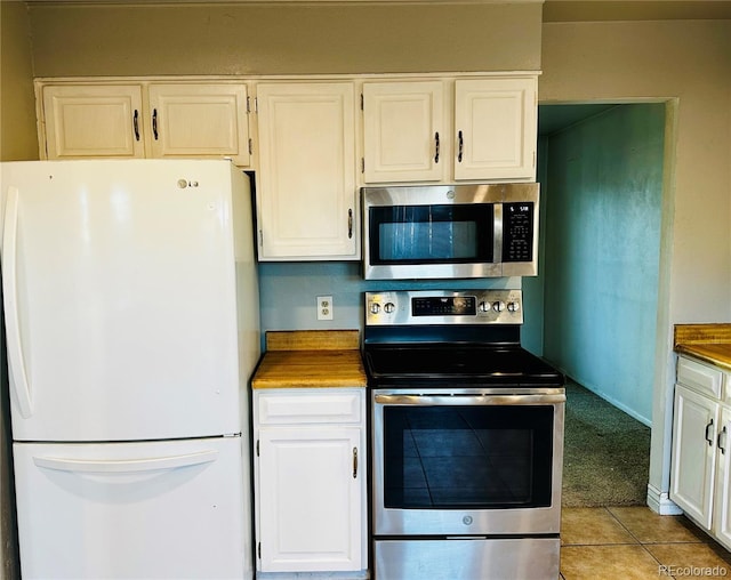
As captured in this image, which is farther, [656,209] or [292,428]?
[656,209]

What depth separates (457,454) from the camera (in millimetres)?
1901

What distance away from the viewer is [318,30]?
208cm

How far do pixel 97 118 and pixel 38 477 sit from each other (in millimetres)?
1479

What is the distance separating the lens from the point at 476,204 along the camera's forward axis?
2059 mm

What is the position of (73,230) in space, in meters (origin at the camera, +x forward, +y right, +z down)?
(1.63, -1.00, -0.21)

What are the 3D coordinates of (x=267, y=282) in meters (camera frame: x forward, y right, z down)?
(2.42, -0.50, -0.04)

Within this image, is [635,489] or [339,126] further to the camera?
[635,489]

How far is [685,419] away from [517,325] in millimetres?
910

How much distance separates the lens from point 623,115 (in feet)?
12.5

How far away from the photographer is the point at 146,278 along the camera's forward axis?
1675 mm

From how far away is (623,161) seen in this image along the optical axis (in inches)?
152

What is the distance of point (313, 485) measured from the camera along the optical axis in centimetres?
193

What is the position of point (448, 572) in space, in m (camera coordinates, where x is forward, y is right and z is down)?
(1.94, 0.34, 1.15)

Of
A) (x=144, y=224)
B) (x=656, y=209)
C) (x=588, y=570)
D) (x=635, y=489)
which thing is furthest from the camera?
(x=656, y=209)

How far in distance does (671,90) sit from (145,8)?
248 centimetres

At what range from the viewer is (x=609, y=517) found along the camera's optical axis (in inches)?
96.8

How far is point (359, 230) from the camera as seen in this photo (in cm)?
217

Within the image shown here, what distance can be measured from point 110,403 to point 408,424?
110 cm

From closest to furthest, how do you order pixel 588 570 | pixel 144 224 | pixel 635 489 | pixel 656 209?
pixel 144 224 → pixel 588 570 → pixel 635 489 → pixel 656 209

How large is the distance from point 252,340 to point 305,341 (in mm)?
360

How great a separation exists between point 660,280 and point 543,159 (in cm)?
317

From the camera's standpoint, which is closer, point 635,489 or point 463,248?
point 463,248
